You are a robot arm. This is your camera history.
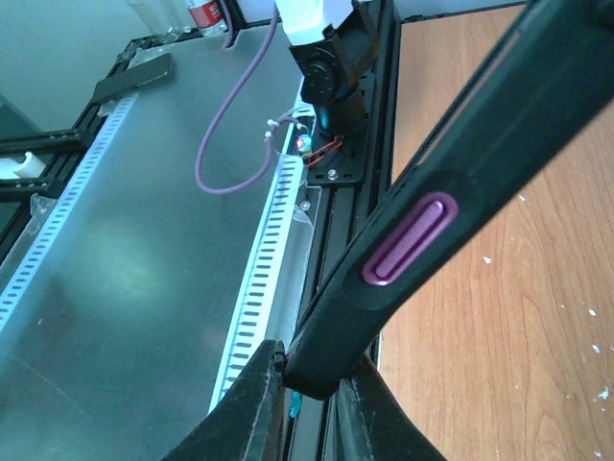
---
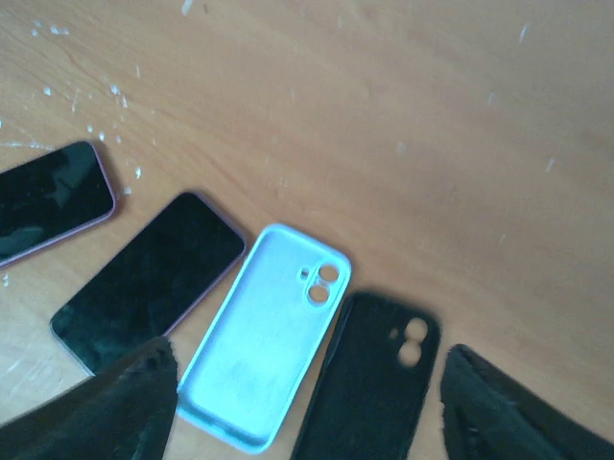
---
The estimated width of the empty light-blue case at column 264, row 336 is eight centimetres.
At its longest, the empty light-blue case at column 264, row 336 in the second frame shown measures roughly sixteen centimetres.
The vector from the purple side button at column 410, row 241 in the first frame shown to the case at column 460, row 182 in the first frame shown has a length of one centimetre.
